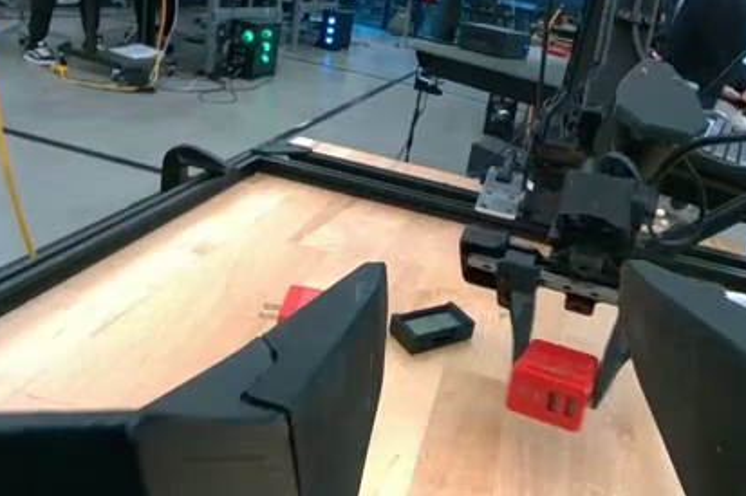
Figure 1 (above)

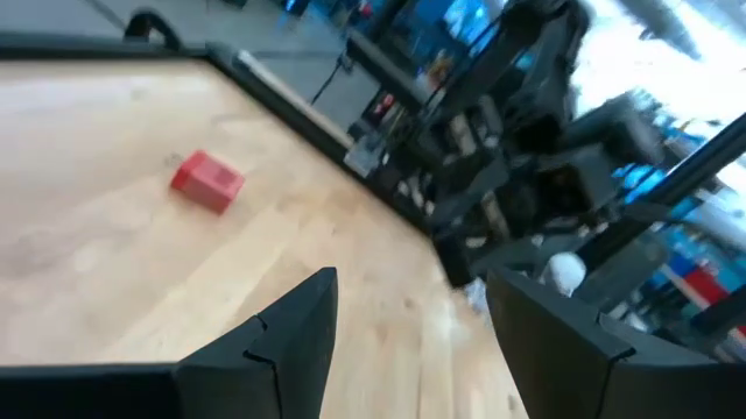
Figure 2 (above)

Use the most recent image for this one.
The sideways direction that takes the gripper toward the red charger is left.
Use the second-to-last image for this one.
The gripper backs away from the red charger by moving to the left.
